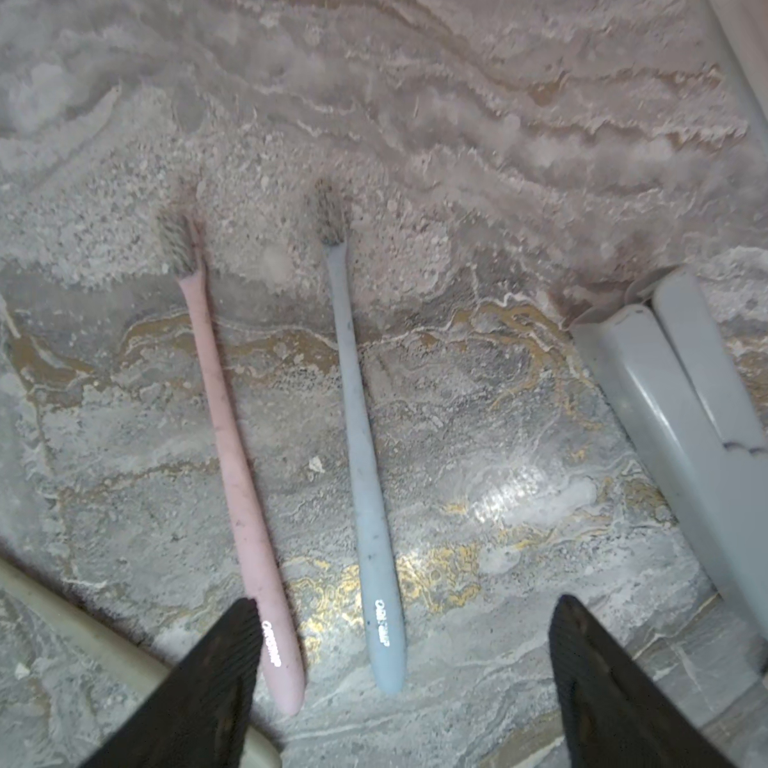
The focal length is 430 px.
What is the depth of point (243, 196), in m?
0.15
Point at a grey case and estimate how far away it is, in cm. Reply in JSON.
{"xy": [710, 451], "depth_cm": 15.1}
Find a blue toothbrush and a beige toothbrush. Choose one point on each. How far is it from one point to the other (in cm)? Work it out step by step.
Blue toothbrush: at (365, 451), depth ≈ 16.4 cm
Beige toothbrush: at (19, 585), depth ≈ 16.3 cm
Difference across the image ≈ 13.9 cm
Depth difference = 16.4 - 16.3 = 0.1 cm
Total distance = √(difference across the image² + depth difference²) = √(13.9² + 0.1²) = 13.9 cm
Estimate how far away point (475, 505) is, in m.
0.17
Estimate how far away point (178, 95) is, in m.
0.15
